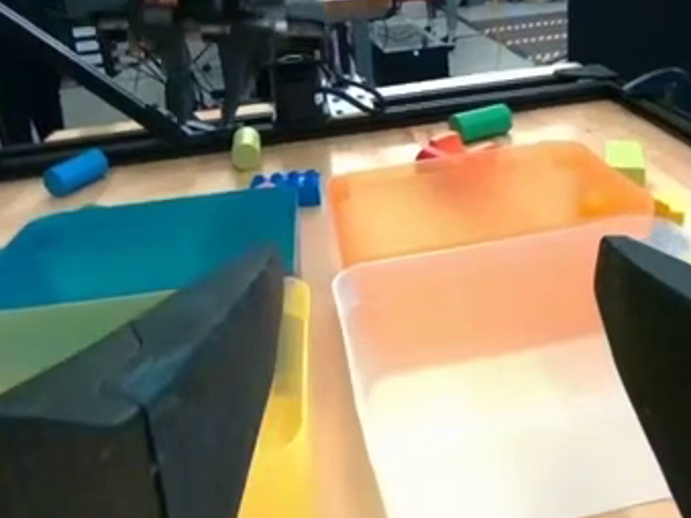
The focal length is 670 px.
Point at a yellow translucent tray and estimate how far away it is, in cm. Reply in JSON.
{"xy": [9, 345], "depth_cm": 35.2}
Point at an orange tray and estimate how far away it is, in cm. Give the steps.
Position in the image: (510, 192)
Edge pixels: (335, 222), (618, 174)
Size in pixels = sqrt((618 - 335)**2 + (222 - 174)**2) = 287 px
True size ~ 19.6 cm
Depth = focal length * true size / size in pixels = 670 * 19.6 / 287 = 45.8 cm
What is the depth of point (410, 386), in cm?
34.6
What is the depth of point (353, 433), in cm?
31.9
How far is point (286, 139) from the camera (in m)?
0.800
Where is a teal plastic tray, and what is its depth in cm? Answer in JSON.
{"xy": [98, 253], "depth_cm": 45.9}
